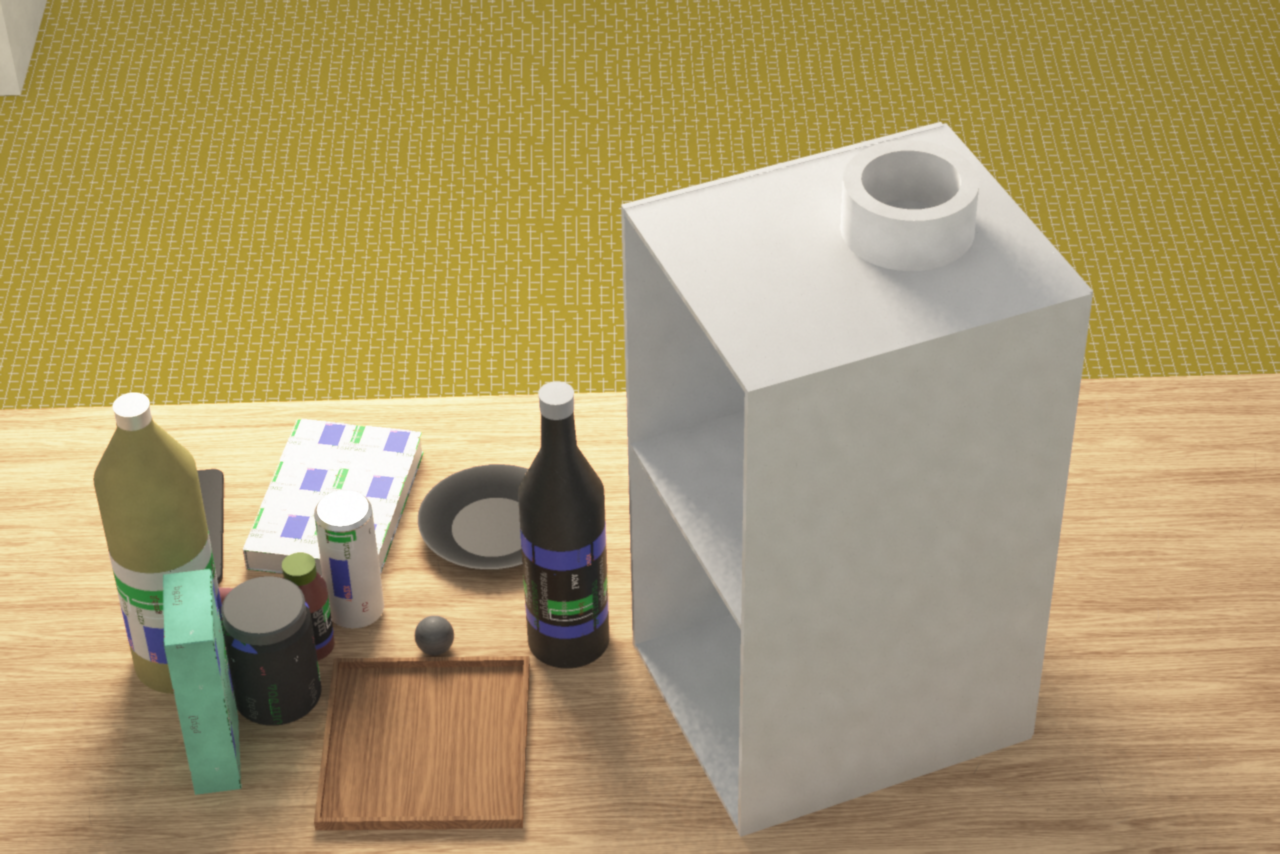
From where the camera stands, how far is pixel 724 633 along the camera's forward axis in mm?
2312

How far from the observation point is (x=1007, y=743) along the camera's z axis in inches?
86.98

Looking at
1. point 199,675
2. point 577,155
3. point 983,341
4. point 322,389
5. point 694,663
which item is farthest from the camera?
point 577,155

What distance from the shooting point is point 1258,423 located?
2.524 metres

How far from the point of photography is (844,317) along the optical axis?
1867 millimetres

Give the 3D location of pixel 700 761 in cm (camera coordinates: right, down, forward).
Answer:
(5.3, 29.3, 220.0)

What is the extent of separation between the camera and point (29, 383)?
3740 millimetres

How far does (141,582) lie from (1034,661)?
775mm

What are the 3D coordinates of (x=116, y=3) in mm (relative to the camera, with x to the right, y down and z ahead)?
(-944, -763, 4520)

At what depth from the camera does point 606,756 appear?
221.1 cm

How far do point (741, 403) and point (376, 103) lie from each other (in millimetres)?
2243

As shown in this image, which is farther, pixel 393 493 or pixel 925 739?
pixel 393 493

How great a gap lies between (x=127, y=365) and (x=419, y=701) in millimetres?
1649

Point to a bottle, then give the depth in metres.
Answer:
[149,527], 2.135 metres

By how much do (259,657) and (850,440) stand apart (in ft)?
1.975

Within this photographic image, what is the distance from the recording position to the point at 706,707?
7.364 ft

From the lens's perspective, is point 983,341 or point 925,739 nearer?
point 983,341

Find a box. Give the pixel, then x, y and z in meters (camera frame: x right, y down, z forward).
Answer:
(201,681), at (-0.366, 0.212, 2.093)

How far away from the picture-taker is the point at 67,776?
2.204 metres
